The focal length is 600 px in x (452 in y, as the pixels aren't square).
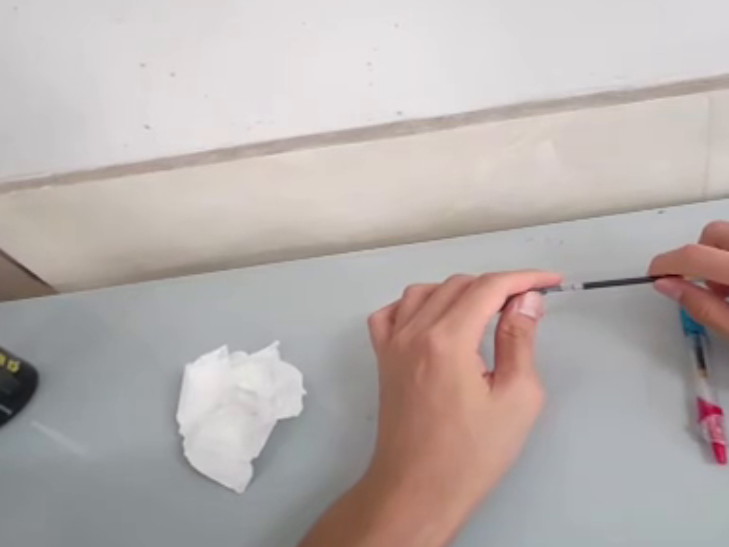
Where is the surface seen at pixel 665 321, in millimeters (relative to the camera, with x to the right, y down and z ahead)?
(183, 40, 356)

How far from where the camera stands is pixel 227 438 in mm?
388

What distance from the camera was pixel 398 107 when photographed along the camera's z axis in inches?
16.06

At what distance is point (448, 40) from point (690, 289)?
245 mm

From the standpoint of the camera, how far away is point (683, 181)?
426mm

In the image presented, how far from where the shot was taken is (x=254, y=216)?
523mm

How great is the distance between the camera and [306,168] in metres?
0.459

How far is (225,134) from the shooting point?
0.448 m

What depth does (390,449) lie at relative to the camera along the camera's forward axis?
12.03 inches

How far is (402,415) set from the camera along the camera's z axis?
0.995 feet

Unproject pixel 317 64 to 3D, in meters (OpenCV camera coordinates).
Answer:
(-0.033, -0.184, 0.383)

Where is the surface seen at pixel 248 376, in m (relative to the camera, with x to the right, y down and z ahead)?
(-0.067, 0.081, 0.417)

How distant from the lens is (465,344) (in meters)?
0.294
